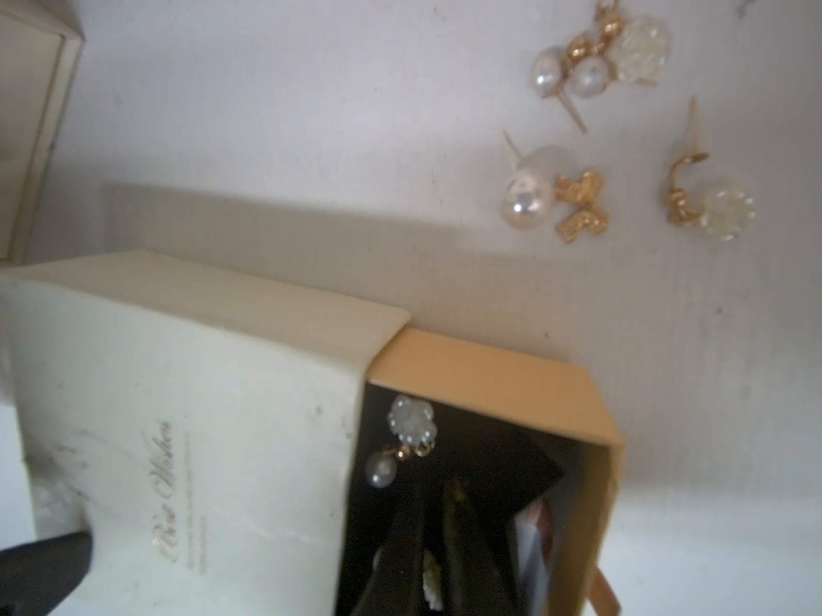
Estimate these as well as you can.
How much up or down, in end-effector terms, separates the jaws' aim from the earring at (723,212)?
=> Up by 7.0 centimeters.
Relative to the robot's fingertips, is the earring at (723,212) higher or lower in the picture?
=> Higher.
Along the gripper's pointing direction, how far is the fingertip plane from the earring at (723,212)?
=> Around 2.0 centimeters.
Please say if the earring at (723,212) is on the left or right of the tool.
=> Right.
